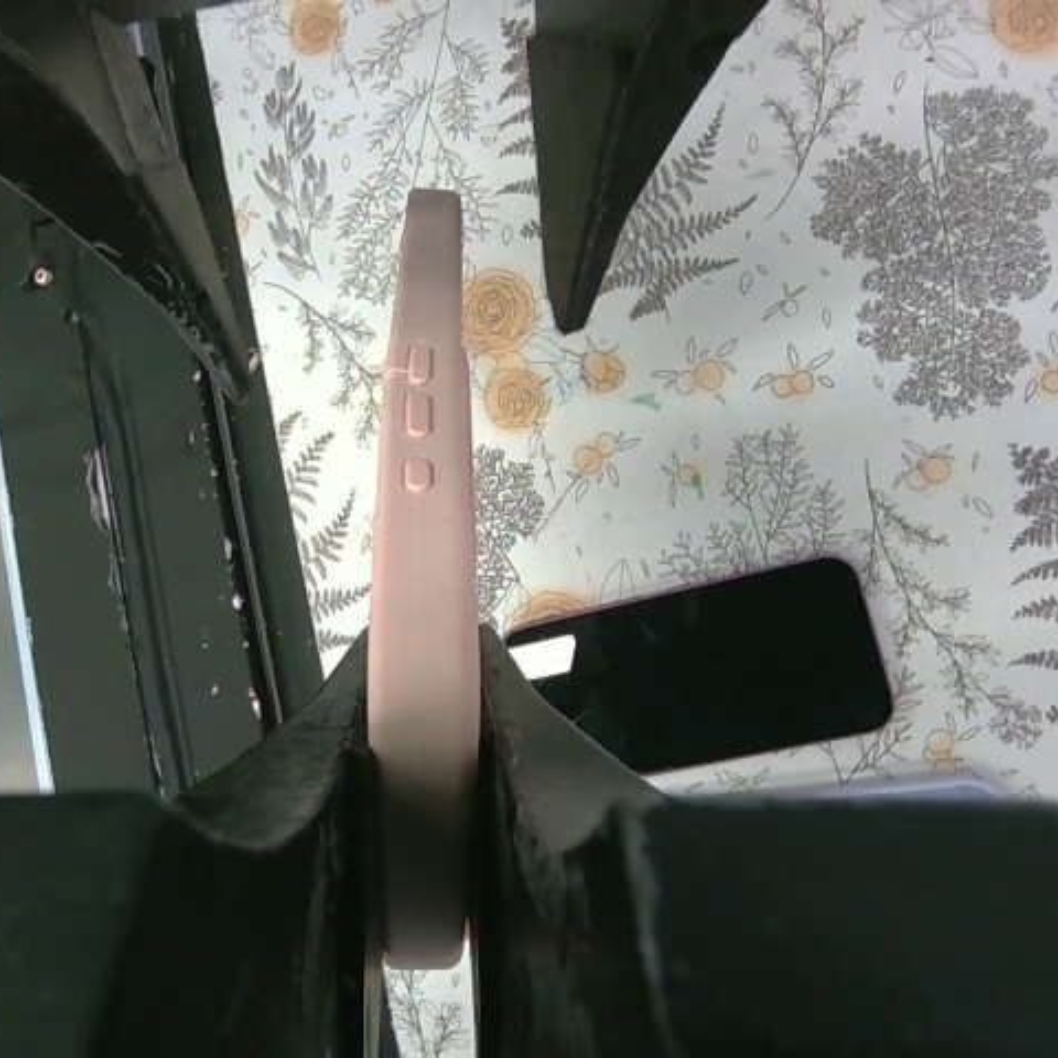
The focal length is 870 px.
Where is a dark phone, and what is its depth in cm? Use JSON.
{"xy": [761, 662], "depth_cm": 34.1}
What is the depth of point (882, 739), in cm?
33.5
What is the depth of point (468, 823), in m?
0.098
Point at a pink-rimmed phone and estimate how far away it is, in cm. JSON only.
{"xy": [422, 649], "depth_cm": 9.6}
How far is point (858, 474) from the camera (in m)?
0.343
